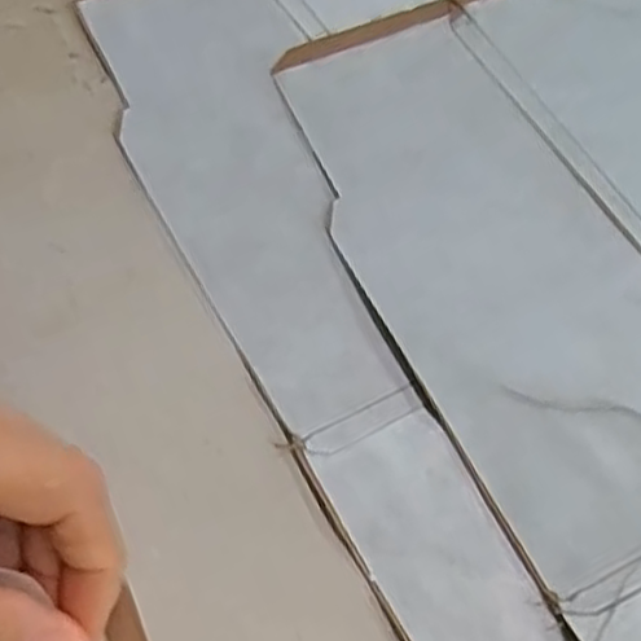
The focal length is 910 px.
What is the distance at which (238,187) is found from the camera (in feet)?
1.040

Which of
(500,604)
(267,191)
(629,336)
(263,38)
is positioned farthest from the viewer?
(263,38)

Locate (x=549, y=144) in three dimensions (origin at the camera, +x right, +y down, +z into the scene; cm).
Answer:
(8.2, -6.3, 32.2)

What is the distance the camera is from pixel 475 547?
0.255 m

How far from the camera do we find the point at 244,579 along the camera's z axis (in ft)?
0.845

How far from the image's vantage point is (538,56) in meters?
0.342

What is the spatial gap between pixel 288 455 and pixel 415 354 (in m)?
0.050

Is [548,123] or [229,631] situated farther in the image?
[548,123]

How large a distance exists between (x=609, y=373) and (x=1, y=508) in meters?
0.173

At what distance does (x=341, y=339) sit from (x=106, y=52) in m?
0.152

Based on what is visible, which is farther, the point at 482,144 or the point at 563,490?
the point at 482,144

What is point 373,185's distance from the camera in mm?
312

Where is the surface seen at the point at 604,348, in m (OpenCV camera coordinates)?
(0.086, 0.009, 0.274)

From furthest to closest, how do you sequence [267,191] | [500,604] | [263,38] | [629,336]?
[263,38] > [267,191] > [629,336] > [500,604]

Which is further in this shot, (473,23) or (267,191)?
(473,23)

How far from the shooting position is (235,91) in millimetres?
332

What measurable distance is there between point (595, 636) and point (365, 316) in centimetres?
11.4

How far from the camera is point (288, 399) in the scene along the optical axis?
10.98 inches

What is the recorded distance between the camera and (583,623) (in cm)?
24.2

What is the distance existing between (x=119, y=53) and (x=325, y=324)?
141 mm

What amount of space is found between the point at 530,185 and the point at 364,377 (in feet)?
0.298

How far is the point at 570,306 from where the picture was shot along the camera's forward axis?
282 millimetres

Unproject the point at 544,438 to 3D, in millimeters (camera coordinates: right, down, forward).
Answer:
(65, 34, 265)
